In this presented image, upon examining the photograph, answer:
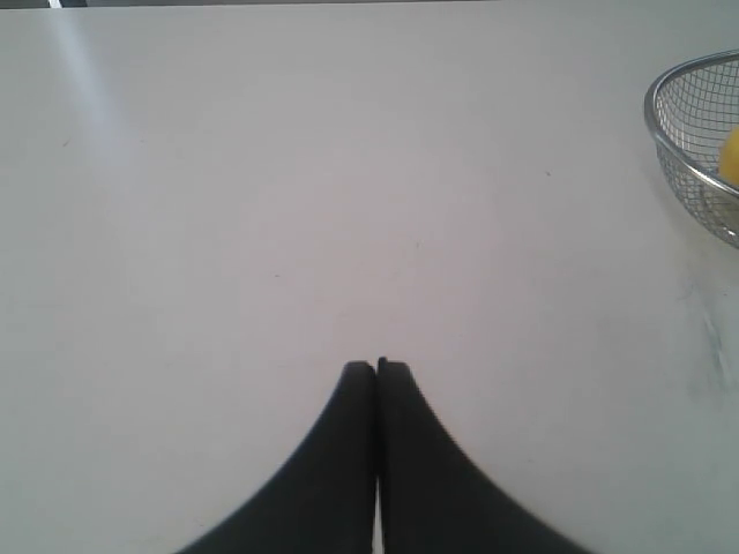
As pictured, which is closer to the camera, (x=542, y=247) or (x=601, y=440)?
(x=601, y=440)

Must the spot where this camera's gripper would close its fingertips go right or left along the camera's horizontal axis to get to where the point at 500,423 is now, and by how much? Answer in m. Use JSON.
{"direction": "right", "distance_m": 0.056}

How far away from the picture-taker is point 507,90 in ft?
1.587

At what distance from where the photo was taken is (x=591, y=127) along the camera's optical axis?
0.432m

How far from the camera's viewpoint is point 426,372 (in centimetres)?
26.5

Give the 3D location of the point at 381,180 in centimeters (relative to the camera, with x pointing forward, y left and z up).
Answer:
(38.6, -0.9, 4.8)

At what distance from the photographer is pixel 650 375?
264 mm

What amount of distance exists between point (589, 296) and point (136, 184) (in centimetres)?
29.2

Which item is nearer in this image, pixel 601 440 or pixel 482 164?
pixel 601 440

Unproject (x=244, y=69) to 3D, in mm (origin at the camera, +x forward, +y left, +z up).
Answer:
(522, 113, 166)

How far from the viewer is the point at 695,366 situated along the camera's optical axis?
0.880 ft

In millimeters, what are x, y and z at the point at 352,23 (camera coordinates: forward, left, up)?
(614, 16, 245)

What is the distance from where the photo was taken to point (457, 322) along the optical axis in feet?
0.948

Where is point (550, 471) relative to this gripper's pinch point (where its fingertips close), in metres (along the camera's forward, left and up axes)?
(0.110, -0.071, -0.056)

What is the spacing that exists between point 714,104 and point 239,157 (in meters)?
0.351

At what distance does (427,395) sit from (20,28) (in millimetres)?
605

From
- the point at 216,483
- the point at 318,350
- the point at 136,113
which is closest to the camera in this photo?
the point at 216,483

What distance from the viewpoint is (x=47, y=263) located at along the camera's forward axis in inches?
12.74

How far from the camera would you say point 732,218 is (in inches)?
12.57

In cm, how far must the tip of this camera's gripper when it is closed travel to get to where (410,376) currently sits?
14.2

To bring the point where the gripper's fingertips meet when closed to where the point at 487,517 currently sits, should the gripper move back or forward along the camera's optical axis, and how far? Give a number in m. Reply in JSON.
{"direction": "back", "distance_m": 0.054}

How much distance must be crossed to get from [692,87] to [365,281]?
0.949ft

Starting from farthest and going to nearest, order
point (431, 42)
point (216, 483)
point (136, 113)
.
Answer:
point (431, 42)
point (136, 113)
point (216, 483)

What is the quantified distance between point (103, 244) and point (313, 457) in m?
0.296

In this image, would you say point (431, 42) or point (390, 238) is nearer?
point (390, 238)

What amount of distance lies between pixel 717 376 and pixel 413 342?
0.457 ft

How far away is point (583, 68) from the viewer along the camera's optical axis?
510 millimetres
